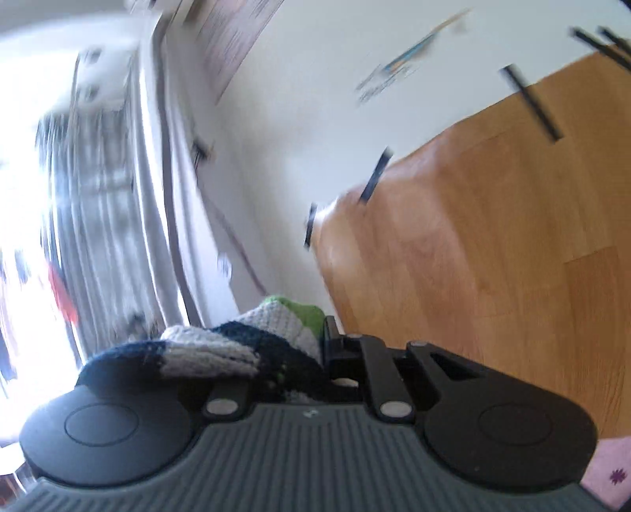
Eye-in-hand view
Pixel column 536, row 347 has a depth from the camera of 38 centimetres.
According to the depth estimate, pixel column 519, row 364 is 40 centimetres from the camera.
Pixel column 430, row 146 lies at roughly 44 centimetres from the camera.
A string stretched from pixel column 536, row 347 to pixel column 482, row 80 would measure 46 centimetres.
